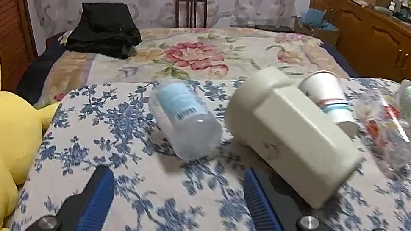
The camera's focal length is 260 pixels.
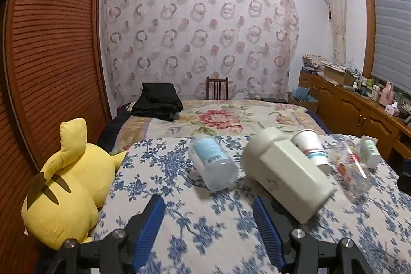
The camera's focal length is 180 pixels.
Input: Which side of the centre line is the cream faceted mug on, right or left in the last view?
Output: right
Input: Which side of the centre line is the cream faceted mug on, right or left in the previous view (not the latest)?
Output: right
